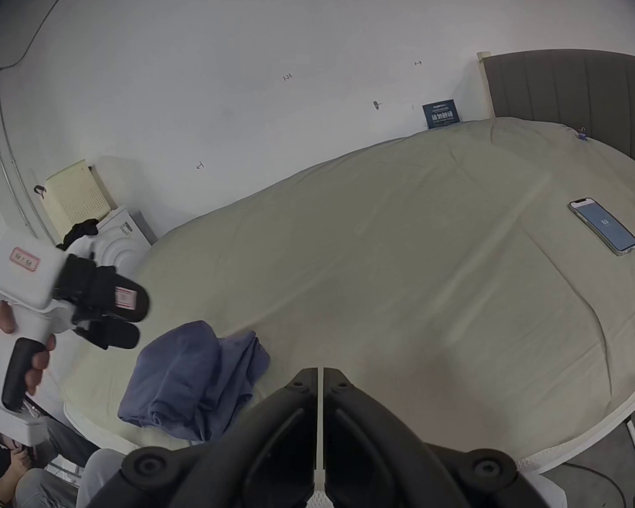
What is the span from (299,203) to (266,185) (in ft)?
2.07

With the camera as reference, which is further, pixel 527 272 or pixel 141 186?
pixel 141 186

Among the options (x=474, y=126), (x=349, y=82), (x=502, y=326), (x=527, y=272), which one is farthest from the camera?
(x=349, y=82)

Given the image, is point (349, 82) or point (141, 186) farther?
point (141, 186)

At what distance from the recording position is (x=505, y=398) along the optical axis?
0.452ft

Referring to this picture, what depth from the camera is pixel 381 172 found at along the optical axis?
65.9 centimetres

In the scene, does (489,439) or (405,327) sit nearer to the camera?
(489,439)

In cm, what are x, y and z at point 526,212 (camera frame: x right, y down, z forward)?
(34.1, -7.3, 29.2)

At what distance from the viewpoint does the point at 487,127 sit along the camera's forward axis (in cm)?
68.8

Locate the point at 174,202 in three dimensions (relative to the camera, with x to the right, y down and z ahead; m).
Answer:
(-0.902, -0.334, 1.330)

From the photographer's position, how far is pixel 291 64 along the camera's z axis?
2.938ft

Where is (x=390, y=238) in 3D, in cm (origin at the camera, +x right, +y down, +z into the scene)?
(12.2, -2.7, 38.7)

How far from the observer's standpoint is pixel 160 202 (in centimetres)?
133.3

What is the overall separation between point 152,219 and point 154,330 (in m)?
1.29

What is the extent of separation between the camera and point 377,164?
0.74 metres

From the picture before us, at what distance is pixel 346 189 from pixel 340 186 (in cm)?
5.5

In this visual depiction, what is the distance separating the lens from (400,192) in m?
0.51

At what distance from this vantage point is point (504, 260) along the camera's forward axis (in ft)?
0.82

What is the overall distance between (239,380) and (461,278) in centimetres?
29.9

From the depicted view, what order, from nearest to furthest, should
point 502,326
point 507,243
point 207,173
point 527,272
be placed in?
point 502,326, point 527,272, point 507,243, point 207,173

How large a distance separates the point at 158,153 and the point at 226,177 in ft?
1.58

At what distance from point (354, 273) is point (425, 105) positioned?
107.5 cm

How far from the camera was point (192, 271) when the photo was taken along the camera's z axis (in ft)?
2.06
